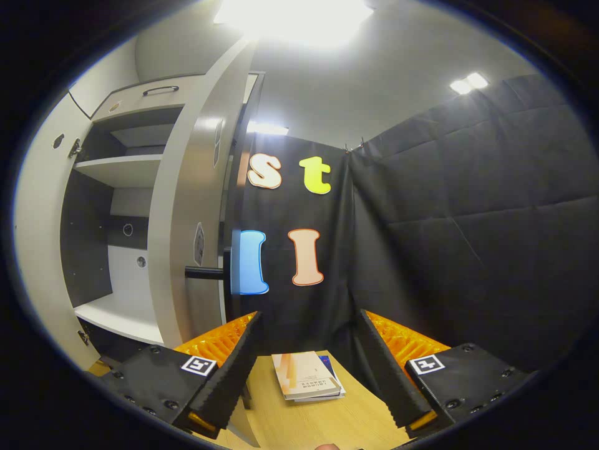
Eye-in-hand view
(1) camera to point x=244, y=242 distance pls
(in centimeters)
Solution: About 76.2cm
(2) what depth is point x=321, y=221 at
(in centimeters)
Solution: About 102.6cm
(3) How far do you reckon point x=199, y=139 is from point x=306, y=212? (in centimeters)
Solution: About 87.3cm
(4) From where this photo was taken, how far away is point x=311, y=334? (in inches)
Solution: About 34.3in
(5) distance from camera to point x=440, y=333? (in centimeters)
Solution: About 51.1cm
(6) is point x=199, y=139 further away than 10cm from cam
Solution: Yep
